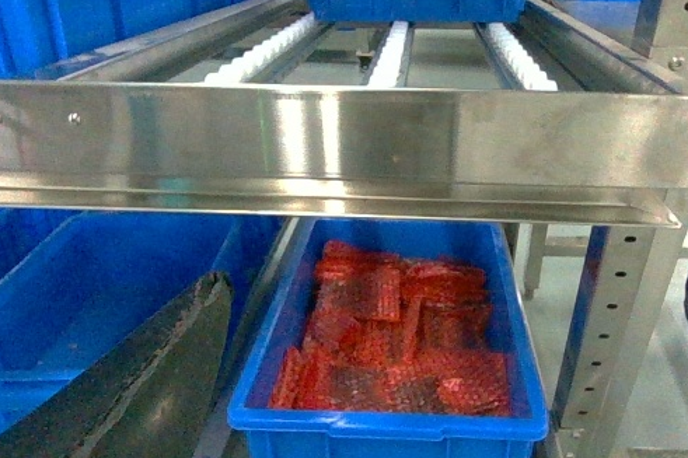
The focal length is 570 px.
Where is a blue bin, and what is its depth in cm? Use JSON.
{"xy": [303, 450], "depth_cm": 62.9}
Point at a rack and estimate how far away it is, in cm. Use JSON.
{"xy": [608, 154], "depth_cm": 38.4}
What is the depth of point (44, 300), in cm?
92.2
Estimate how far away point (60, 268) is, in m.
0.971
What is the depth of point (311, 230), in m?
0.989
